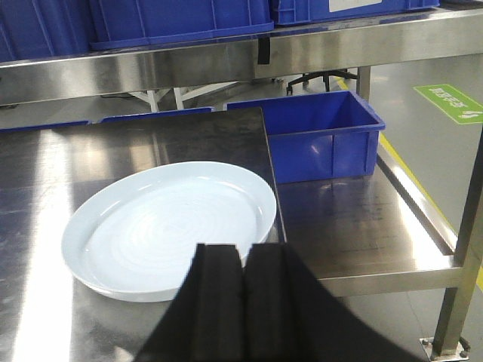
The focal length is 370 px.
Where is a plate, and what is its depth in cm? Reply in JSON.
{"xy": [130, 240], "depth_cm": 32.9}
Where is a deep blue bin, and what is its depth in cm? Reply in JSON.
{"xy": [126, 23], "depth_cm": 66.0}
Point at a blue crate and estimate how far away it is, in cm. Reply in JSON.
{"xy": [324, 133], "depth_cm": 111.7}
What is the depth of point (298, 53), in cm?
56.5
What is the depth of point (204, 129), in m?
0.546
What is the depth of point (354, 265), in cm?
83.7
